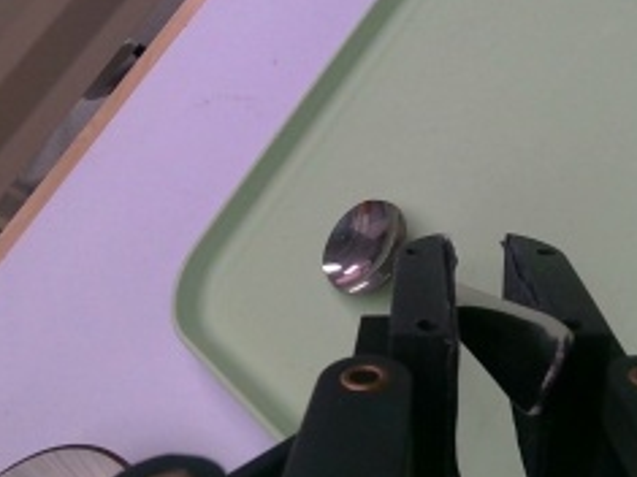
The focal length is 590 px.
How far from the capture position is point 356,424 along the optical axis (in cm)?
6.4

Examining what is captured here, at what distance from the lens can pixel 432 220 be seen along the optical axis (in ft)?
0.677

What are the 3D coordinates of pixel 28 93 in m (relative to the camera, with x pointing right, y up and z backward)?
(-0.593, 0.300, -1.340)

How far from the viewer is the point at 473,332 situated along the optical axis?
91mm

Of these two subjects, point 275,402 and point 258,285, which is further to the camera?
point 258,285

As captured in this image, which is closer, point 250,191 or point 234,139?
point 250,191

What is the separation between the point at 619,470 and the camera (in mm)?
66

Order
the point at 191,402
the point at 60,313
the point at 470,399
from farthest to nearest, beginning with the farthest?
the point at 60,313, the point at 191,402, the point at 470,399

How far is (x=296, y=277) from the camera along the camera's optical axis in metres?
0.235

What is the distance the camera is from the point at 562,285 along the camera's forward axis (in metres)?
0.087

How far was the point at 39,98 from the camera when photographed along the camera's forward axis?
135.6 centimetres

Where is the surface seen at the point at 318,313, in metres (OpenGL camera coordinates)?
(0.001, -0.027, -0.218)

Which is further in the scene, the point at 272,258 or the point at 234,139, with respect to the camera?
the point at 234,139

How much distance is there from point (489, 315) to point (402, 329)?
17mm

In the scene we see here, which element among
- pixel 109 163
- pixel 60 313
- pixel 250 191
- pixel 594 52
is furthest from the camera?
pixel 109 163

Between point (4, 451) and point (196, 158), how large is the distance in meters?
0.170

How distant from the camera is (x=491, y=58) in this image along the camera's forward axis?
22.8 cm

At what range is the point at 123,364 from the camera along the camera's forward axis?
0.281 m

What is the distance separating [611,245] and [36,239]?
1.169ft

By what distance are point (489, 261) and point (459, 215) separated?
0.077 ft

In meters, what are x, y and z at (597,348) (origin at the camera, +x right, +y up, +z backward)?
(0.037, -0.015, -0.073)

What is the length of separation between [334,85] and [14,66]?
1.231 metres

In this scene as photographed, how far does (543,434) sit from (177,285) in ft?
0.671
